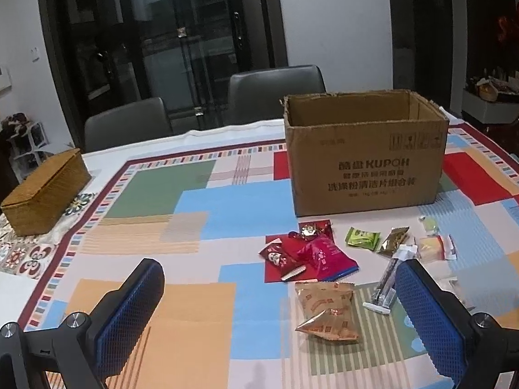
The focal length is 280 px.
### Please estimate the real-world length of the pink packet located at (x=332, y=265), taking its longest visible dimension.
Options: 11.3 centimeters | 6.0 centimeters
6.0 centimeters

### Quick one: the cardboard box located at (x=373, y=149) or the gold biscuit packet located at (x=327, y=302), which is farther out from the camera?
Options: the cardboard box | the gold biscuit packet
the cardboard box

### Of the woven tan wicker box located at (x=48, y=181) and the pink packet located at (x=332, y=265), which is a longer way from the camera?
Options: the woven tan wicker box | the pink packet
the woven tan wicker box

